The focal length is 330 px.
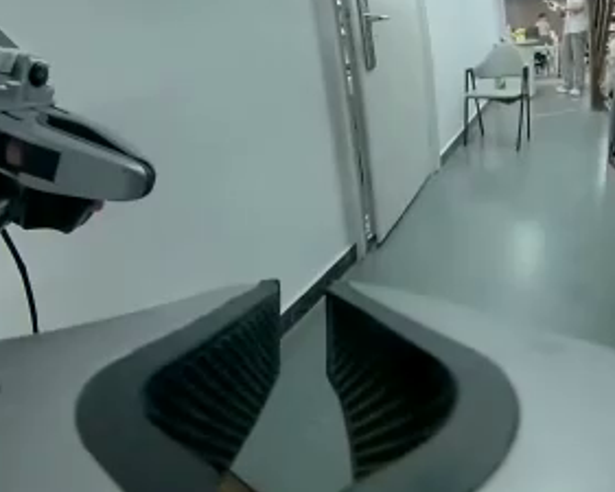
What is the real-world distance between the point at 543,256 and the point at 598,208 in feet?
1.86

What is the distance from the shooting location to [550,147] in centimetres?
219.2

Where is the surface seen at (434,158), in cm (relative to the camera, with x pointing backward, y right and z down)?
(-215.0, 88.5, -56.6)

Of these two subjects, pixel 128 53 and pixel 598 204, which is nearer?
pixel 128 53

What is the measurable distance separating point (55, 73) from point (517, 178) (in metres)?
2.40

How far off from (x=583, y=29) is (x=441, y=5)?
2.38m

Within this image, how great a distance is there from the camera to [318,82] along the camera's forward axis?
3.647 ft

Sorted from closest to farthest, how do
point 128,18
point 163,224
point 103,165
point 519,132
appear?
point 103,165, point 128,18, point 163,224, point 519,132

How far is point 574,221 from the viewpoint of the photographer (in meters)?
1.44

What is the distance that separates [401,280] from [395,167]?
0.59 metres

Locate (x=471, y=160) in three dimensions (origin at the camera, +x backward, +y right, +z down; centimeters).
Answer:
(-232.3, 126.3, -58.9)

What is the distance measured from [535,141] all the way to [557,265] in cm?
168.4

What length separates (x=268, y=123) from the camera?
98.8 cm

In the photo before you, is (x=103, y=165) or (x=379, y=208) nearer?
(x=103, y=165)

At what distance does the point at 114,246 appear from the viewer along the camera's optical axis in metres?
0.74

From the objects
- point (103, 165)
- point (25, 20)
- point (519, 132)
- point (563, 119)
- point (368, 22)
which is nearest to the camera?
point (103, 165)

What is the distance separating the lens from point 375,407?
0.337 feet

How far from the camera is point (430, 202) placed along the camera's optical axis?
194.1 cm

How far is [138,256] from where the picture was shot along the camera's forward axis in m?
0.80

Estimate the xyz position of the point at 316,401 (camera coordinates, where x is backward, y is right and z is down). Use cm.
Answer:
(-108.1, 2.7, 49.6)

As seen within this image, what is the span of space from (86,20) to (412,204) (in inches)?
72.78

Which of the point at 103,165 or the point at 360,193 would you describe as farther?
the point at 360,193

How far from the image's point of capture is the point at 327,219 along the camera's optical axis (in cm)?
136.2
